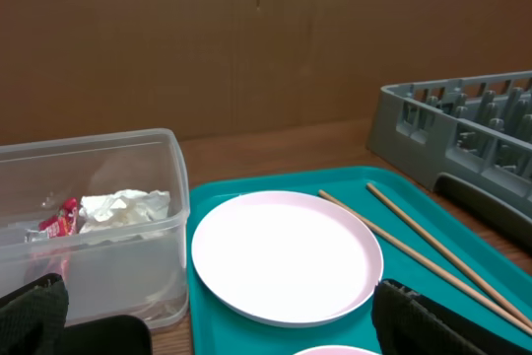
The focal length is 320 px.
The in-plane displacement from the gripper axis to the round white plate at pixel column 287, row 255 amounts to 0.07 m to the right and 0.15 m down.
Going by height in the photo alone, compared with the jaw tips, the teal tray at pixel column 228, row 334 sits lower.
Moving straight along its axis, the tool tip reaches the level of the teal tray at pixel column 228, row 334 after 0.11 m.
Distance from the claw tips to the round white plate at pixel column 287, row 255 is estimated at 0.25 m.
